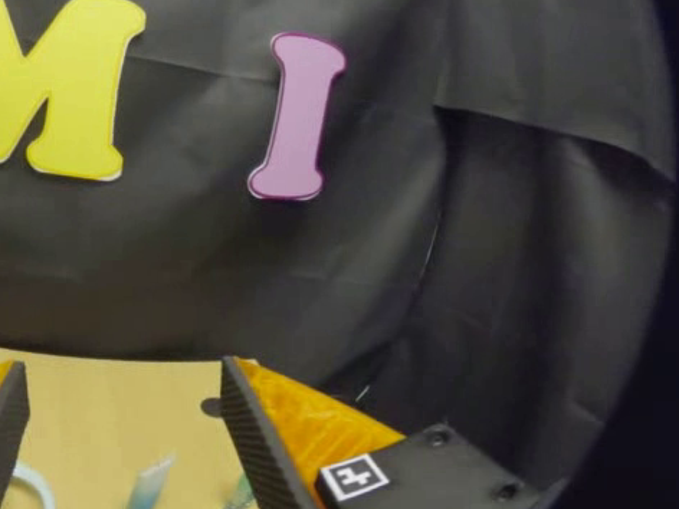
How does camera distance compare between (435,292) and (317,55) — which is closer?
(317,55)

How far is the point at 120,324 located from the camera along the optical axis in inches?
28.77

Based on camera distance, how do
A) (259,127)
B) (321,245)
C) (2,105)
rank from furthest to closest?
(321,245) → (259,127) → (2,105)

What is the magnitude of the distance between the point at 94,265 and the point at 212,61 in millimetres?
422

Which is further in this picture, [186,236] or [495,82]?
[495,82]

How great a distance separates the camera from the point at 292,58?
678 mm

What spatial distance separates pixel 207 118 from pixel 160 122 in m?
0.075

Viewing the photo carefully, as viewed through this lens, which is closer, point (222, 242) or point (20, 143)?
point (20, 143)

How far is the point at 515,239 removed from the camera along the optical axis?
96.5cm

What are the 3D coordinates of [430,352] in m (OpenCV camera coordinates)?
(0.242, 0.271, 1.085)

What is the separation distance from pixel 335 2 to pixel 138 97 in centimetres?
43.0

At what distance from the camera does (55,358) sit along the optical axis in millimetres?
678

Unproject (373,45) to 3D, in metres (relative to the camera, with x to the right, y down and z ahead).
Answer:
(0.097, -0.439, 0.804)

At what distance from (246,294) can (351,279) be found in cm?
24.3

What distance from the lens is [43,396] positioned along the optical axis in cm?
58.0

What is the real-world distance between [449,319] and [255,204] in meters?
0.585

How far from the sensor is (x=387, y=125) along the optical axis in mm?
911

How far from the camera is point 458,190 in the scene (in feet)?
3.465

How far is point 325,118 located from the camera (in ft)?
2.496

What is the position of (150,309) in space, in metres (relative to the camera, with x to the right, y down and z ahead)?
(-0.323, 0.119, 0.748)

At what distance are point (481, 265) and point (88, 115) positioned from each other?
2.878 feet

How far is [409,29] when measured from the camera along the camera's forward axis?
0.889 m

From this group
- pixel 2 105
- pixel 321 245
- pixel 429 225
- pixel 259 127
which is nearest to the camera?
pixel 2 105
